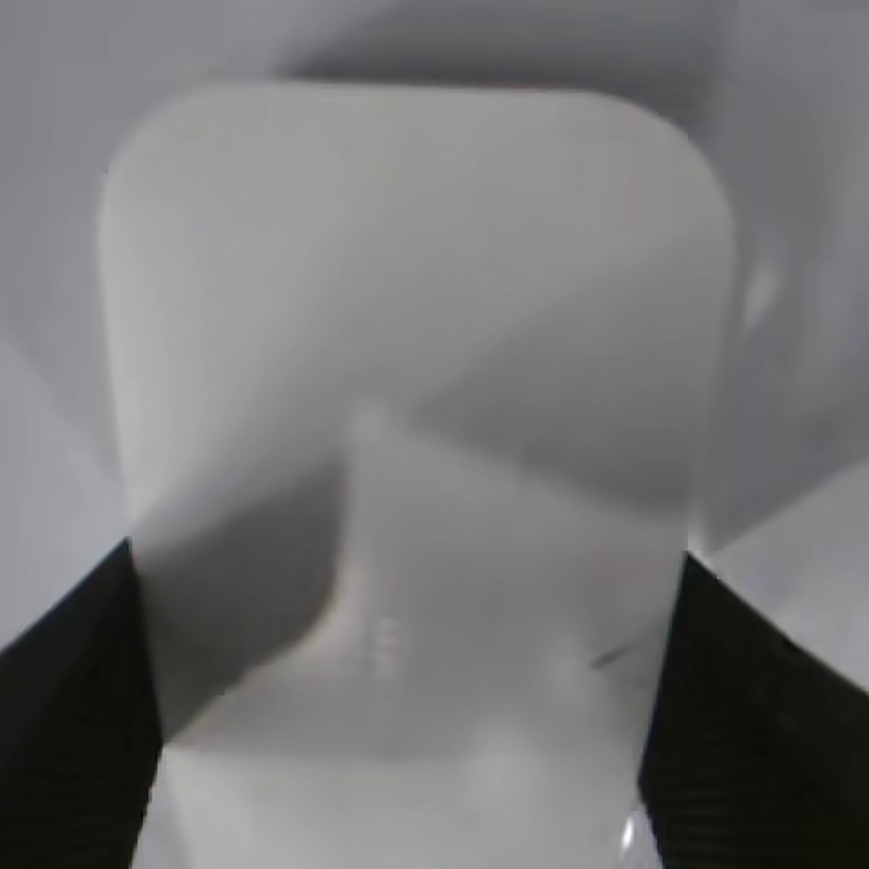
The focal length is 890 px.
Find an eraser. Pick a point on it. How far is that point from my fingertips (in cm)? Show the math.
Where the fingertips would meet: at (393, 588), depth: about 12.1 cm
Eraser: at (419, 362), depth: about 9.0 cm
Forward = object depth - fingertip depth = 9.0 - 12.1 = -3.1 cm
Right of the fingertips: about 0.3 cm
Down from the fingertips: about -2.9 cm
Distance = sqrt(forward^2 + right^2 + down^2) = sqrt((-3.1)^2 + 0.3^2 + (-2.9)^2) = 4.3 cm
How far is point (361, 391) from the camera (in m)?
0.091
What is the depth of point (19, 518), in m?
0.133
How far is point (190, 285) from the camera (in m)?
0.089
